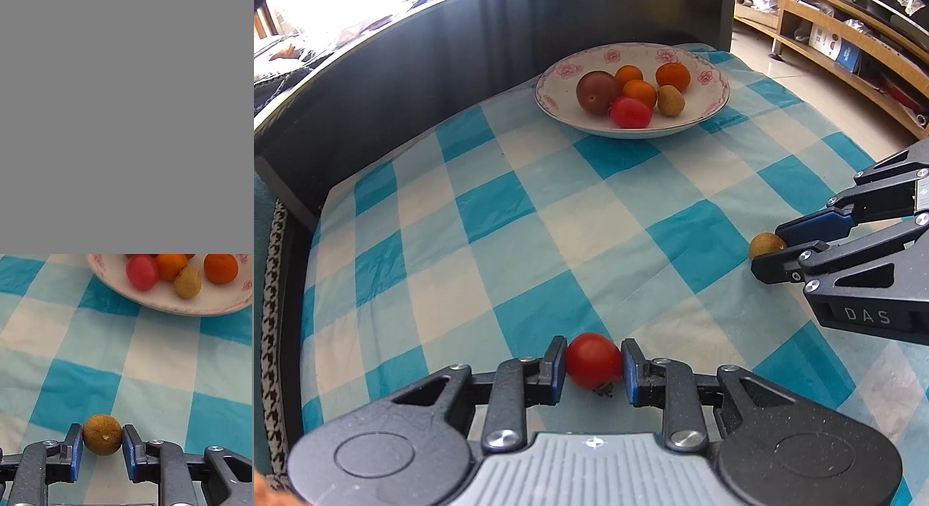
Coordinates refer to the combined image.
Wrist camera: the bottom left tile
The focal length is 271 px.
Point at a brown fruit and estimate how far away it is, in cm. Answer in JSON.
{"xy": [102, 435], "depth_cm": 13.8}
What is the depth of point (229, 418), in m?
0.184
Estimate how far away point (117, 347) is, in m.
0.218
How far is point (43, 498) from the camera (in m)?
0.062
